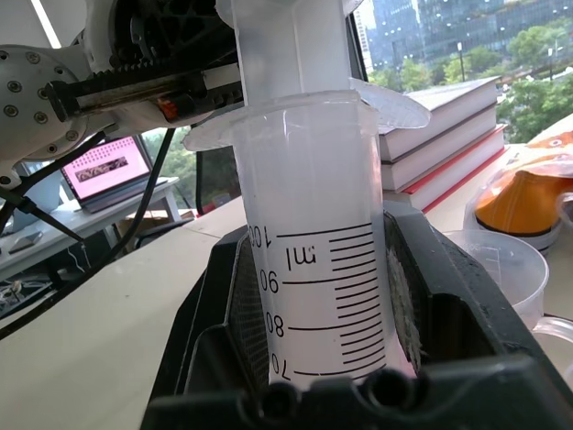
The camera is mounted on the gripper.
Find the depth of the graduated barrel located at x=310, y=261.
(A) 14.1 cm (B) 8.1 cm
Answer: B
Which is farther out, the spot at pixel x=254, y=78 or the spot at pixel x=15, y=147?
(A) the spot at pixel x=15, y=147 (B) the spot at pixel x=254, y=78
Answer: A
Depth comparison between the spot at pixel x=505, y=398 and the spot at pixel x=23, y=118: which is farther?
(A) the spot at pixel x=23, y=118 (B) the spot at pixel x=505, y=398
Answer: A
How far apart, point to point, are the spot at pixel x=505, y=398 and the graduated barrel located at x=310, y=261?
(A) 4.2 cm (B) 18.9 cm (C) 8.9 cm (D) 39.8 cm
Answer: A
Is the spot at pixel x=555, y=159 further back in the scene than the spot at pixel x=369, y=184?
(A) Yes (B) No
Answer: A
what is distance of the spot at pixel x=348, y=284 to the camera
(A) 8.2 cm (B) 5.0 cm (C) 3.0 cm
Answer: A
